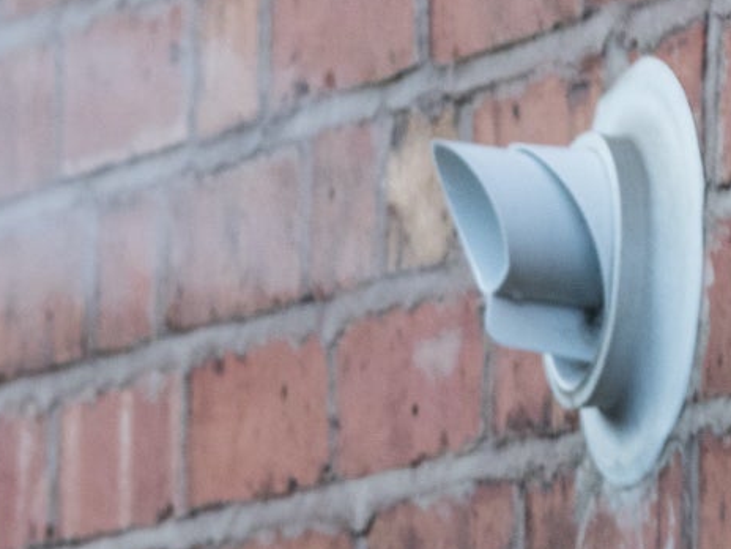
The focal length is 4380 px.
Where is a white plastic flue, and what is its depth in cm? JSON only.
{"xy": [594, 261], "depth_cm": 171.6}
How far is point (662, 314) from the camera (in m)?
1.716
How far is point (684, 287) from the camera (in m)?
1.704
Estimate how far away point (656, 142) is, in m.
1.729
